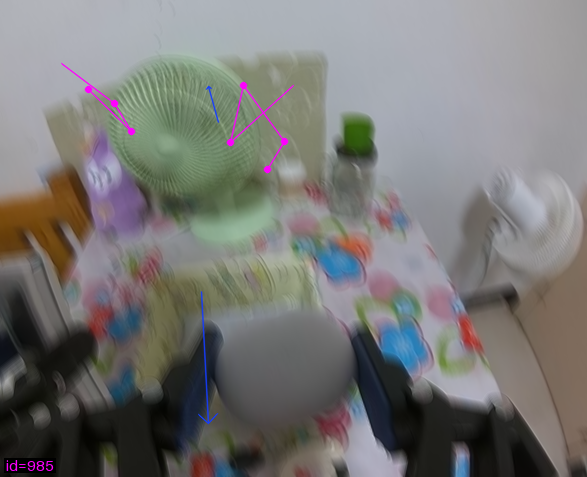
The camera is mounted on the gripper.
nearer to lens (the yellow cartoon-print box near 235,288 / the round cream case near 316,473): the round cream case
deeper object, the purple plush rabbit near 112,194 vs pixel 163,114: the purple plush rabbit near 112,194
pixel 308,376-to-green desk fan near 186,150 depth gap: 23.6 centimetres
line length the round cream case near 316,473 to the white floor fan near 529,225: 69.7 centimetres
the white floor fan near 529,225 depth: 54.2 centimetres
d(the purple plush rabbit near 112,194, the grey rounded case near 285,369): 53.4 centimetres
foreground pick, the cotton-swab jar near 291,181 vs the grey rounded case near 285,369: the grey rounded case
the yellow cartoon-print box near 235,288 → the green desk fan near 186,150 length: 18.4 centimetres
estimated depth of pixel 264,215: 53.9 centimetres
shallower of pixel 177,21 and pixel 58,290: pixel 58,290
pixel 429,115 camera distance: 56.3 centimetres
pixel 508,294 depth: 119.3 centimetres
